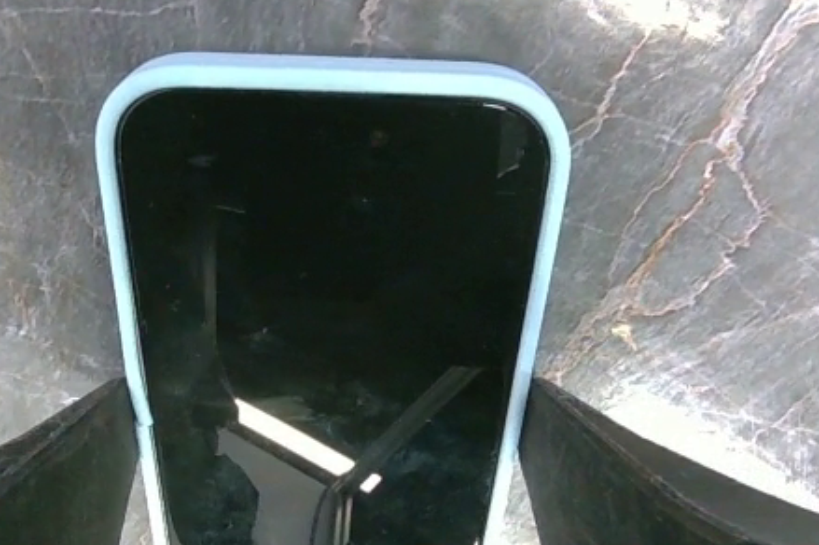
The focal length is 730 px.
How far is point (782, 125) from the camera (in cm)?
12.1
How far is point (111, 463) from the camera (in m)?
0.127
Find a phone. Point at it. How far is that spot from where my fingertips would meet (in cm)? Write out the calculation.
Where the fingertips would meet: at (328, 393), depth ≈ 14.9 cm
Phone: at (331, 228), depth ≈ 12.4 cm
Forward = object depth - fingertip depth = 12.4 - 14.9 = -2.5 cm
Right of the fingertips ≈ 0.1 cm
Down from the fingertips ≈ -3.1 cm
Straight-line distance = √(forward² + right² + down²) = √((-2.5)² + 0.1² + (-3.1)²) = 4.0 cm
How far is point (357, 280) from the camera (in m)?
0.129
